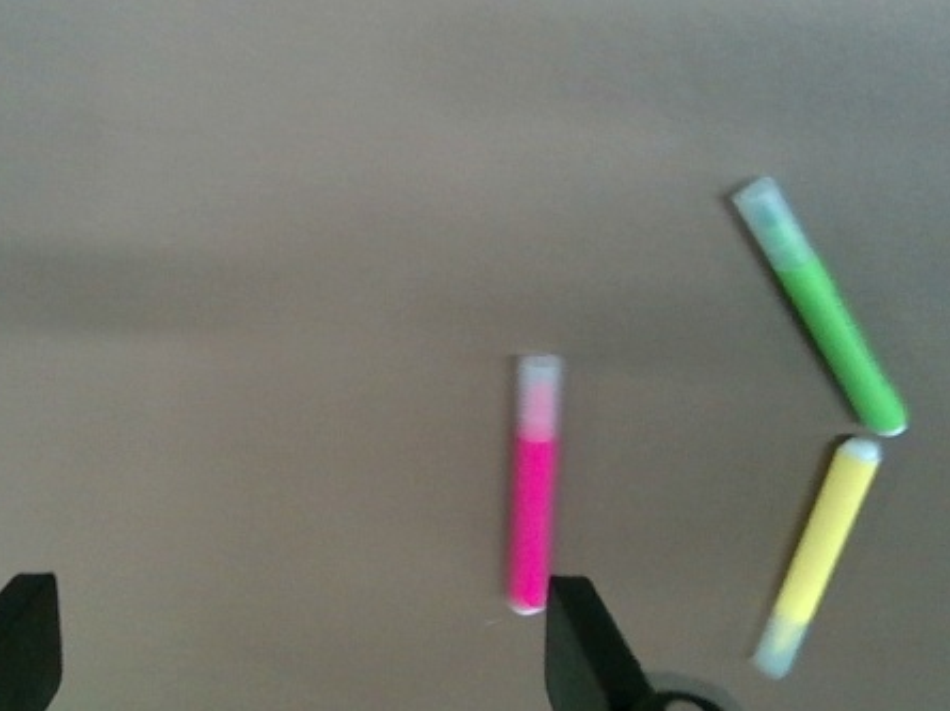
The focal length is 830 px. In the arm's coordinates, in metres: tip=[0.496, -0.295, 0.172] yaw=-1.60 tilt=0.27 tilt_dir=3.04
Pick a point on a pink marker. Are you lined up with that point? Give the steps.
Pink marker: pixel (532, 485)
Spot straight below the gripper: (337, 308)
Offset right in the picture ≈ 0.084 m
Offset up in the picture ≈ -0.084 m
Picture right, in the arm's axes = (cos(yaw), sin(yaw)) = (cos(-1.60), sin(-1.60)) = (-0.029, -1.000)
Picture up, in the arm's axes = (-sin(yaw), cos(yaw)) = (1.000, -0.029)
Move = offset right · picture right + offset up · picture up = 0.084 · (-0.029, -1.000) + (-0.084) · (1.000, -0.029) = (-0.086, -0.082) m
New position = tip + move = (0.496, -0.295) + (-0.086, -0.082) = (0.410, -0.377) m
Distance to move = √((-0.086)² + (-0.082)²) = 0.119 m
Lined up (within 0.02 m)? 0.119 ≥ 0.02, so no
